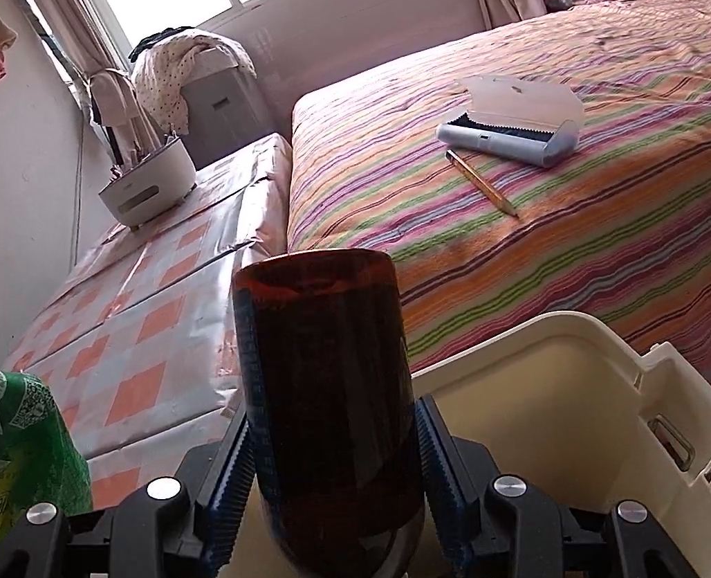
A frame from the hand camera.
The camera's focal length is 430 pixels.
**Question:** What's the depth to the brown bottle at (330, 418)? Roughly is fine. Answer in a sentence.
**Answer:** From the lens, the brown bottle at (330, 418) is about 0.09 meters away.

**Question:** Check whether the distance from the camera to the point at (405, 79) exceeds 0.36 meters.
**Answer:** yes

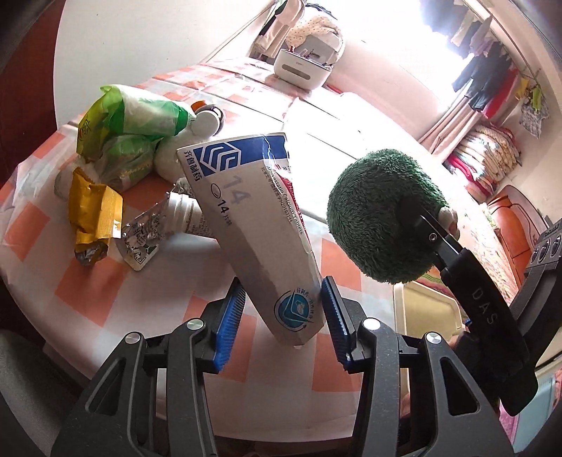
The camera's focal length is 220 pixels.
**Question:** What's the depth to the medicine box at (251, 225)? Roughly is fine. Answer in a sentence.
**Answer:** From the lens, the medicine box at (251, 225) is about 0.11 meters away.

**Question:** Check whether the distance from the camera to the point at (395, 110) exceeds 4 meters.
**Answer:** no

